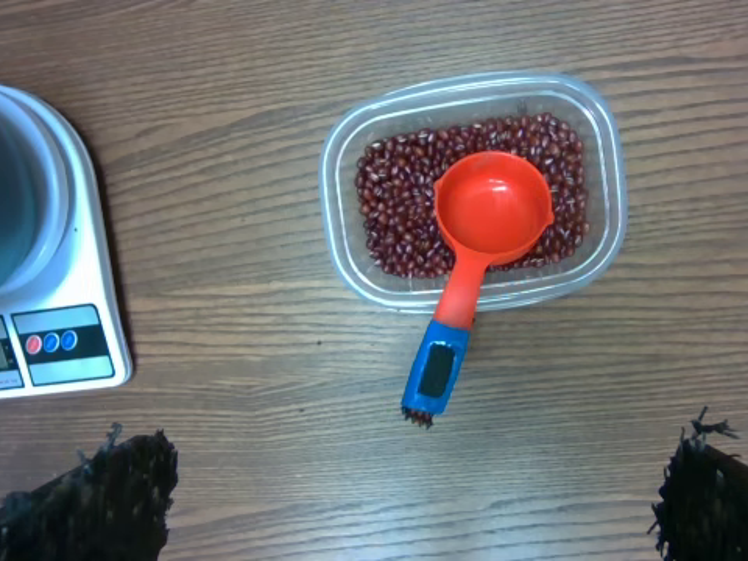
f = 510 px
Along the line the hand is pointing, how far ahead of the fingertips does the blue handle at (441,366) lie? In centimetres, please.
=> Approx. 14 cm.
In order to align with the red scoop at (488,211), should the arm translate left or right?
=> The red scoop at (488,211)? right.
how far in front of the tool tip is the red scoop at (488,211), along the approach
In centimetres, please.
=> Approximately 20 cm.
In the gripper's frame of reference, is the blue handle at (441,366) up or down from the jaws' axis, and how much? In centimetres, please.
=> You'd move 8 cm down.
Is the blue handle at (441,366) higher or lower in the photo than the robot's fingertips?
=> In the photo, the blue handle at (441,366) appears higher than the robot's fingertips.
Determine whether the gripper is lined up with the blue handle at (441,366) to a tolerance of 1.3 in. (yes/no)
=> no
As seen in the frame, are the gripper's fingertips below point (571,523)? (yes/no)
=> No.
